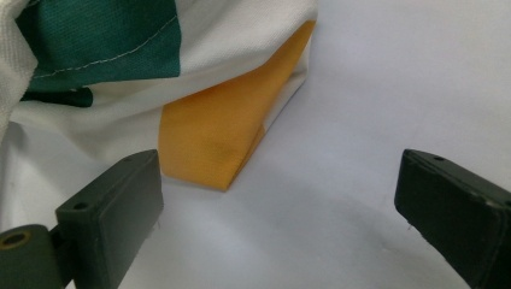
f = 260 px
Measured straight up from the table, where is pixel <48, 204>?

0.000 metres

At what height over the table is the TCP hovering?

0.033 metres

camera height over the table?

0.135 metres

